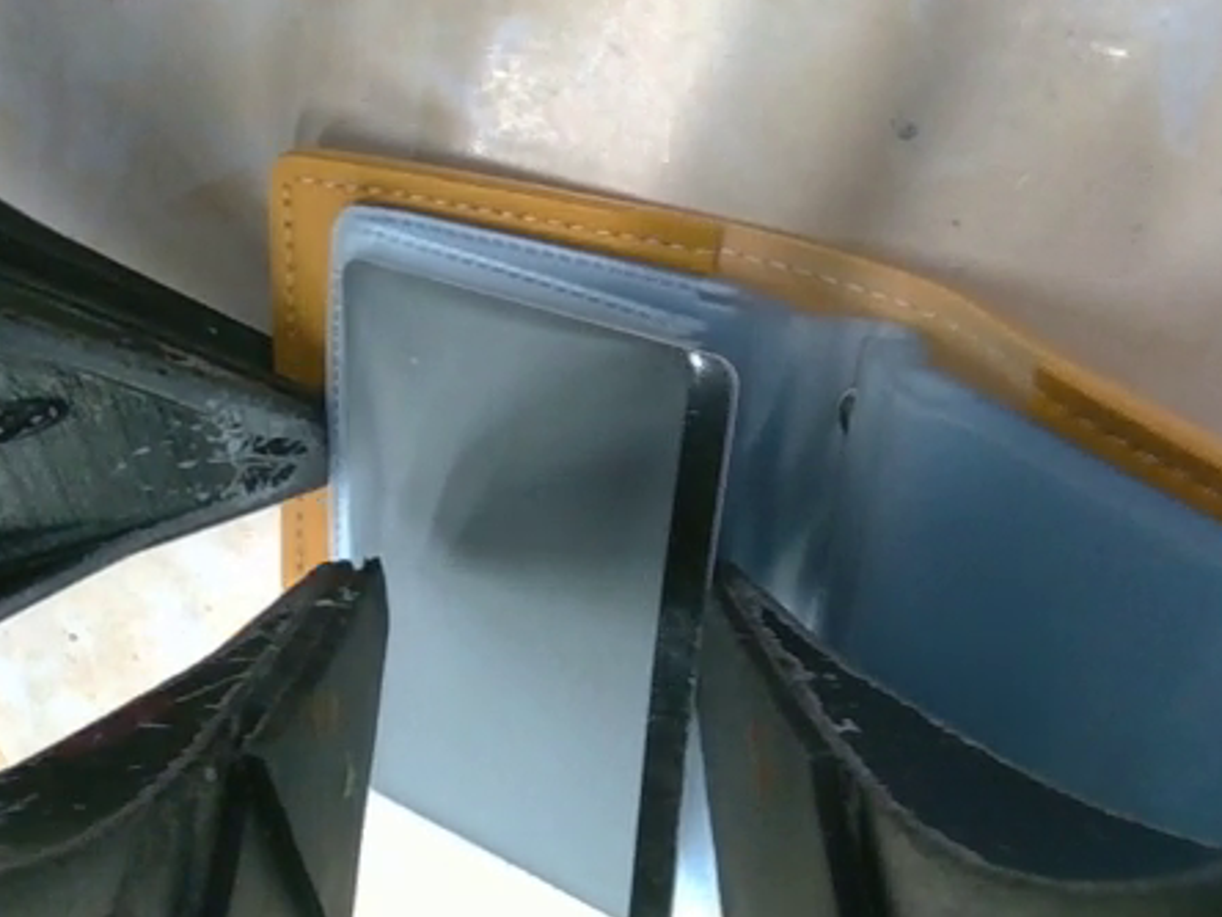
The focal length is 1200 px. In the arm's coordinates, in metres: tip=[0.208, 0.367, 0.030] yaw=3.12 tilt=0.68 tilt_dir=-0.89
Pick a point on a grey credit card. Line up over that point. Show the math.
Grey credit card: at (521, 497)
Where the gripper would land: (527, 583)
Gap right in the image ≈ 0.001 m
Gap up in the image ≈ 0.012 m
Image right, in the arm's axes = (cos(yaw), sin(yaw)) = (cos(3.12), sin(3.12)) = (-1.000, 0.022)
Image up, in the arm's axes = (-sin(yaw), cos(yaw)) = (-0.022, -1.000)
Move = gap right · image right + gap up · image up = 0.001 · (-1.000, 0.022) + 0.012 · (-0.022, -1.000) = (-0.001, -0.012) m
New position = tip + move = (0.208, 0.367) + (-0.001, -0.012) = (0.207, 0.355) m
Distance to move = √((-0.001)² + (-0.012)²) = 0.012 m
Already lined up (within 0.02 m)? 0.012 < 0.02, so yes
